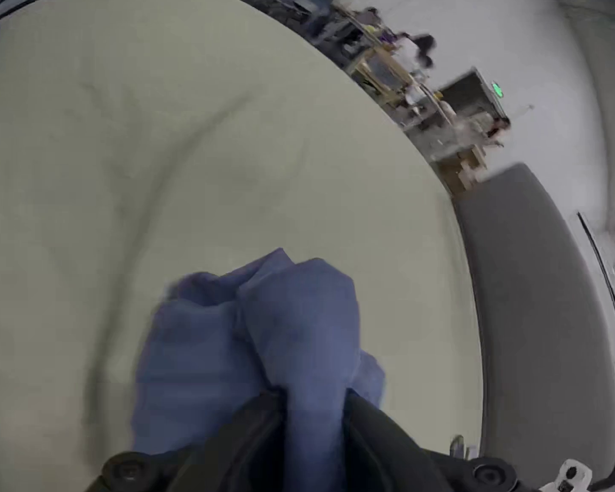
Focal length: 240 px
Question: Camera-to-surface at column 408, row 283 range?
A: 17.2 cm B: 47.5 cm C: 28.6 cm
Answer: B: 47.5 cm

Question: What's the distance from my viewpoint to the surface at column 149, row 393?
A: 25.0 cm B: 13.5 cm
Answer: B: 13.5 cm

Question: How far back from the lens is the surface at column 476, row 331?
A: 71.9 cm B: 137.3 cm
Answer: A: 71.9 cm

